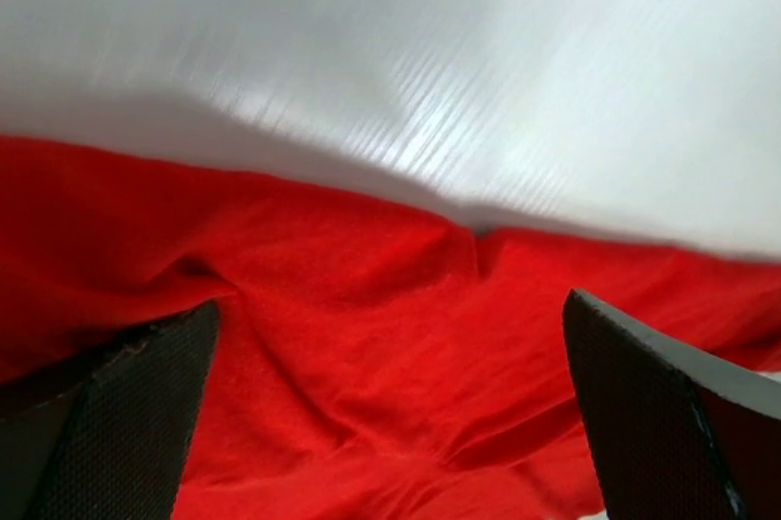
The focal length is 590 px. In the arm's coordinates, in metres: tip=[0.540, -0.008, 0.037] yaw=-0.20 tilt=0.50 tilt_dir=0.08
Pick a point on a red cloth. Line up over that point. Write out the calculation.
Red cloth: pixel (390, 425)
Spot straight below the gripper: (359, 261)
Offset right in the picture ≈ 0.009 m
Offset up in the picture ≈ -0.098 m
Picture right, in the arm's axes = (cos(yaw), sin(yaw)) = (cos(-0.20), sin(-0.20)) = (0.980, -0.199)
Picture up, in the arm's axes = (-sin(yaw), cos(yaw)) = (0.199, 0.980)
Move = offset right * picture right + offset up * picture up = 0.009 * (0.980, -0.199) + (-0.098) * (0.199, 0.980) = (-0.011, -0.098) m
Goal = tip + move = (0.540, -0.008) + (-0.011, -0.098) = (0.529, -0.106) m
Length of the move = sqrt((-0.011)^2 + (-0.098)^2) = 0.099 m
Already lined up (within 0.02 m)? 0.099 >= 0.02, so no
